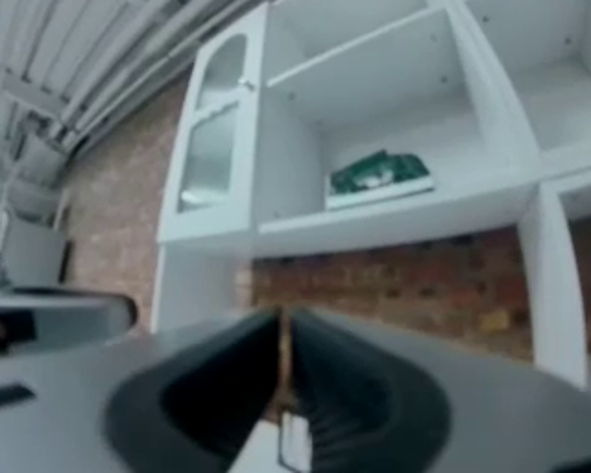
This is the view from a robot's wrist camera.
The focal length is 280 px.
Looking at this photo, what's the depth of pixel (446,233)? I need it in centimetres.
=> 49.9cm.
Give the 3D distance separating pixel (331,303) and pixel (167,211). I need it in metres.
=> roughly 0.458m
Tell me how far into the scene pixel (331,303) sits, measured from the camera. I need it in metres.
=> The camera is 0.707m from pixel (331,303).
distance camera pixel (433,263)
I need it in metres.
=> The depth is 0.589m.
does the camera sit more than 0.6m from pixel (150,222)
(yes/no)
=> yes
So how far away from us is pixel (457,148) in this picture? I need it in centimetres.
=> 52.5cm from the camera.
